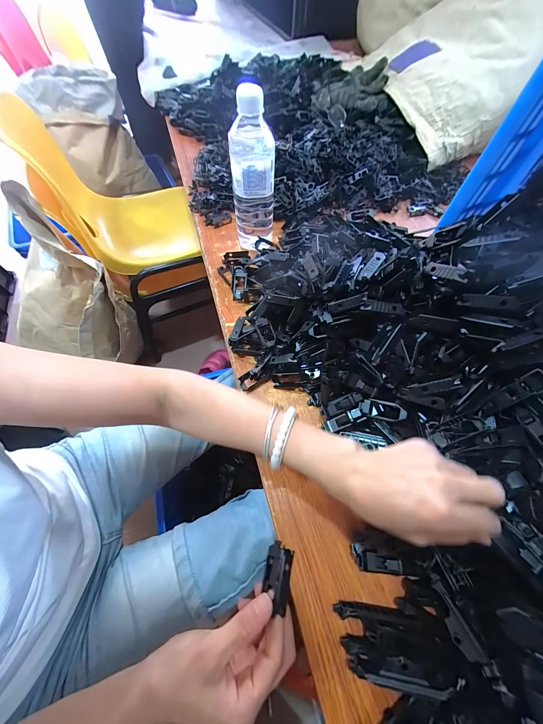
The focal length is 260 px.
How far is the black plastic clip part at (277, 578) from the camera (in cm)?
23.3
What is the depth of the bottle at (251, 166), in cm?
40.2
